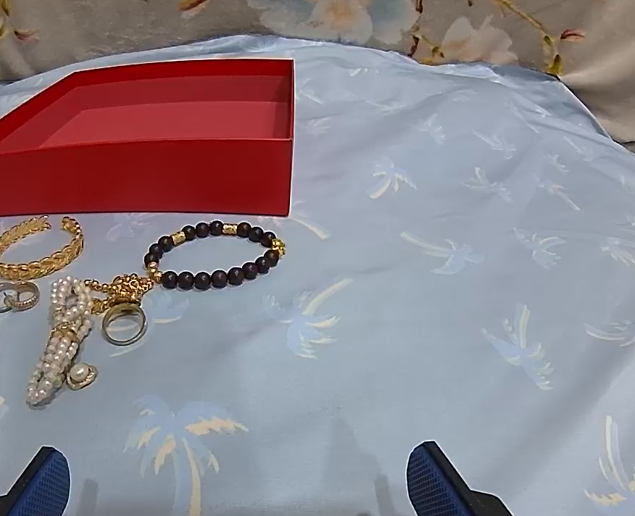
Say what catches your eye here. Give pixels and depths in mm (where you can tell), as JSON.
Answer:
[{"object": "gold cuff bangle", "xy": [36, 253]}, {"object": "empty red box", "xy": [129, 180], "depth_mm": 242}, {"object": "single gold ring", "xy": [124, 322]}, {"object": "pearl strand", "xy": [64, 343]}, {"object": "dark bead bracelet", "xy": [214, 262]}]

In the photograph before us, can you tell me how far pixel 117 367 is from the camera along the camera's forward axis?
0.165 m

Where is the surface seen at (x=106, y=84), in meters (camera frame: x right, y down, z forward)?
(-0.215, -0.196, 0.420)

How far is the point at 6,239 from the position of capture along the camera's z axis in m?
0.228

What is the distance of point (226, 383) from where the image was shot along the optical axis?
6.49 inches

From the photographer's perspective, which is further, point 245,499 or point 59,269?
point 59,269

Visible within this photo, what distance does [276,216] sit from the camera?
0.881ft

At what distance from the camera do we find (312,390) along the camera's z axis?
0.547ft

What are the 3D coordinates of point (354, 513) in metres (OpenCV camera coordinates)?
(0.015, 0.080, 0.126)

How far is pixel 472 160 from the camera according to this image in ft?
1.248

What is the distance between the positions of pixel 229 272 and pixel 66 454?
4.49 inches

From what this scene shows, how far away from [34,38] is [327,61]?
42.2 centimetres

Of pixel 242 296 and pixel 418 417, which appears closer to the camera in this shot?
pixel 418 417

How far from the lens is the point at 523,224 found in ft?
0.992

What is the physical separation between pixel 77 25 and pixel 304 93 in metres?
0.354

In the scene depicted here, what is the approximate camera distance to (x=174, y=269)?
0.722 feet

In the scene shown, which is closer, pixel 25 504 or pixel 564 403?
pixel 25 504

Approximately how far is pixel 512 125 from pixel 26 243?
48.0 cm
